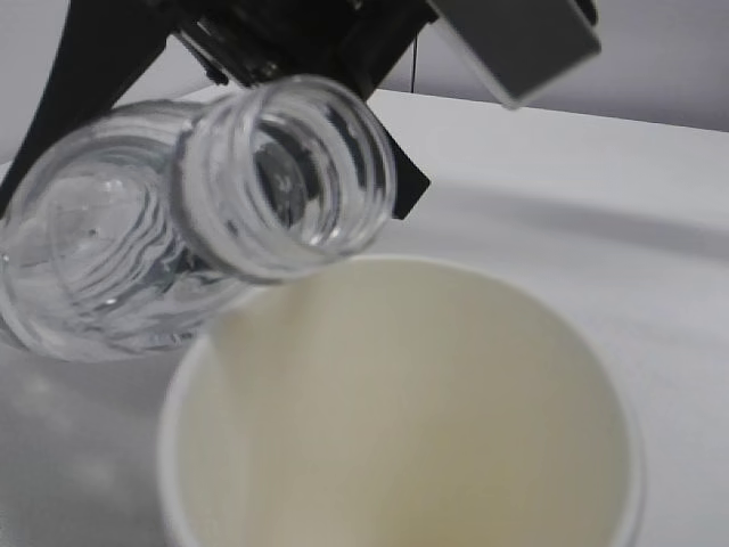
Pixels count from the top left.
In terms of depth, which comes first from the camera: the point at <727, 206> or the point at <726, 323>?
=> The point at <726, 323>.
